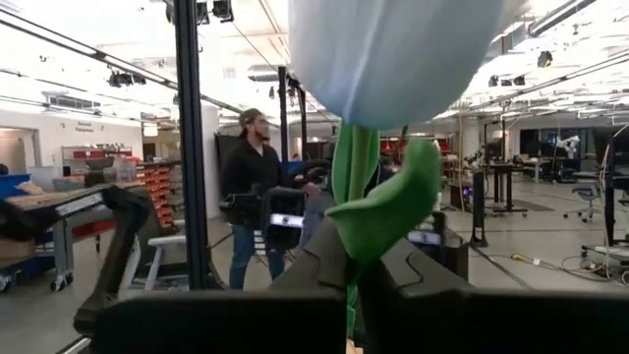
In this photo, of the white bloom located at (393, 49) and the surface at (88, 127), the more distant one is the surface at (88, 127).
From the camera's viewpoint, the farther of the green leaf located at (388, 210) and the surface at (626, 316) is the green leaf located at (388, 210).
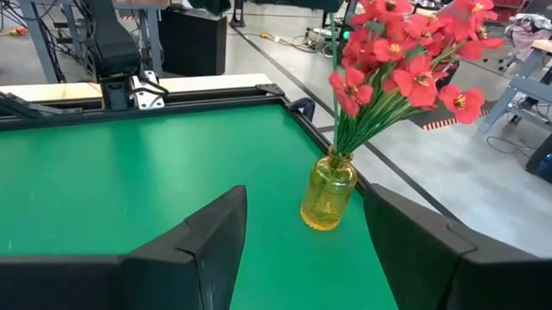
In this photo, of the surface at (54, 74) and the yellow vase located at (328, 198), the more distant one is the surface at (54, 74).
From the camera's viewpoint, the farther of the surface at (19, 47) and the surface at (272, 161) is the surface at (19, 47).
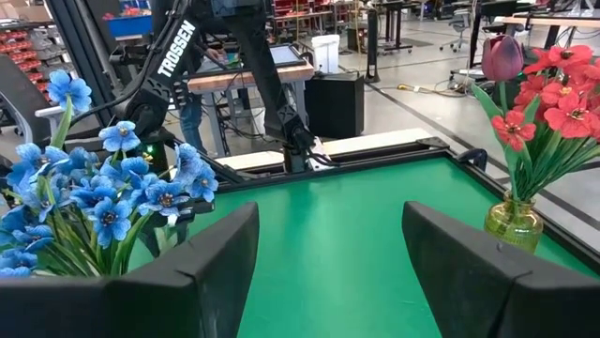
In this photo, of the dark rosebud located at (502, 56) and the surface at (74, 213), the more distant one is the dark rosebud located at (502, 56).
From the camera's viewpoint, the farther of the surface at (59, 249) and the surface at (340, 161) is the surface at (340, 161).
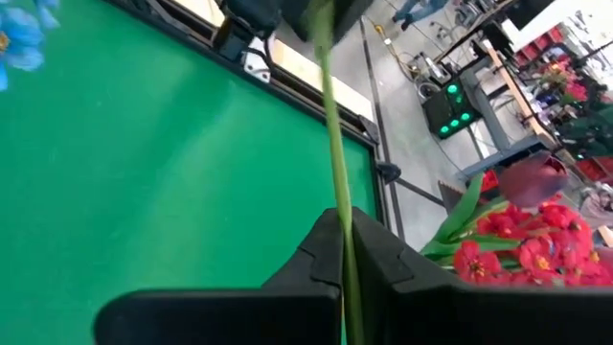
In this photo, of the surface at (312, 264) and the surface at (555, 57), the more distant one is the surface at (555, 57).
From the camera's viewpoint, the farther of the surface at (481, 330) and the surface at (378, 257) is the surface at (378, 257).
